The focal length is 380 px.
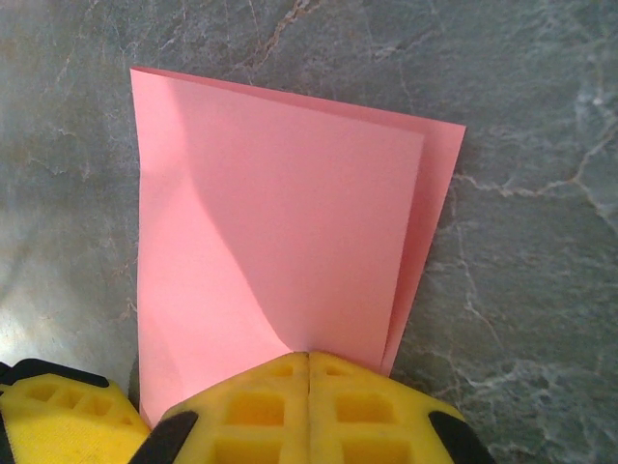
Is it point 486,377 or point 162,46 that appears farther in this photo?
point 162,46

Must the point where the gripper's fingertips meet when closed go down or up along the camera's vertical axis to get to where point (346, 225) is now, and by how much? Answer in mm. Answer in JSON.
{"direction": "up", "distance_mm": 36}

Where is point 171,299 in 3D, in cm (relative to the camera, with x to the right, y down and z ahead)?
(-5.0, 2.5, 13.4)

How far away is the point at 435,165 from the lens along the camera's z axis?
0.224ft

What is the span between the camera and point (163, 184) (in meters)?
0.128

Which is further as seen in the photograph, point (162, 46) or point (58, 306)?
point (58, 306)

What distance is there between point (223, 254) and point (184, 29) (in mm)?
69

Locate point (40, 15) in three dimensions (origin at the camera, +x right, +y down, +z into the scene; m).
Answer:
(-0.140, -0.109, 0.193)

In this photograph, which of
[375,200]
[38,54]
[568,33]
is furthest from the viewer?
[38,54]

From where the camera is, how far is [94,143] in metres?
0.167

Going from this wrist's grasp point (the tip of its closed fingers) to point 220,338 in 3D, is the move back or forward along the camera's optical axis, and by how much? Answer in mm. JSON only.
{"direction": "forward", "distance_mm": 24}

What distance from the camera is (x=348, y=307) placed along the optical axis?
0.084 metres

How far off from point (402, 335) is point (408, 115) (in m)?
0.044

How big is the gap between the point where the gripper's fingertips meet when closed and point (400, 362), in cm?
2.4

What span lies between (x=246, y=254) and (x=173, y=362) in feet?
0.215

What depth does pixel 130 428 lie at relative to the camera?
0.157 metres

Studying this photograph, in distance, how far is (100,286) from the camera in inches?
7.10

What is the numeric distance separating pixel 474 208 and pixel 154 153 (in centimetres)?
10.7

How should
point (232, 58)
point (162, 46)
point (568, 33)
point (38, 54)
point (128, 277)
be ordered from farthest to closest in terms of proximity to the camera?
point (38, 54)
point (128, 277)
point (162, 46)
point (232, 58)
point (568, 33)

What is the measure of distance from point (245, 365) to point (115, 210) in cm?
9.4

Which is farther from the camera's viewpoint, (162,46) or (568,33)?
(162,46)

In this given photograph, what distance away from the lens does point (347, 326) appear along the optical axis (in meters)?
0.085

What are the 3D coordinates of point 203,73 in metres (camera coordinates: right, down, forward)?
(-0.032, -0.045, 0.110)

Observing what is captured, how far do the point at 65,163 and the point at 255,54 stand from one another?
15.0 cm

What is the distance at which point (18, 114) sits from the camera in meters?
0.238

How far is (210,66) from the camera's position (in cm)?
10.8

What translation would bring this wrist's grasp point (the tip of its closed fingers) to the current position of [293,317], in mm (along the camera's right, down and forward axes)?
(-5, -13, 3)
